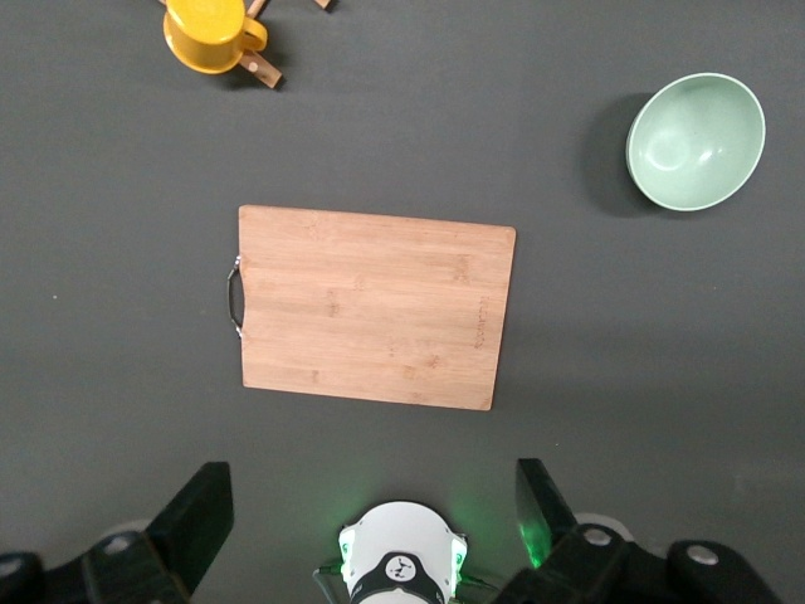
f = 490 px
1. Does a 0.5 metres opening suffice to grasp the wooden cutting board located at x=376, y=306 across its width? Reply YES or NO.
YES
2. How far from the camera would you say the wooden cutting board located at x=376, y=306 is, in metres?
0.604 metres
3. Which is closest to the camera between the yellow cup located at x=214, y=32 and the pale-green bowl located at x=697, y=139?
the yellow cup
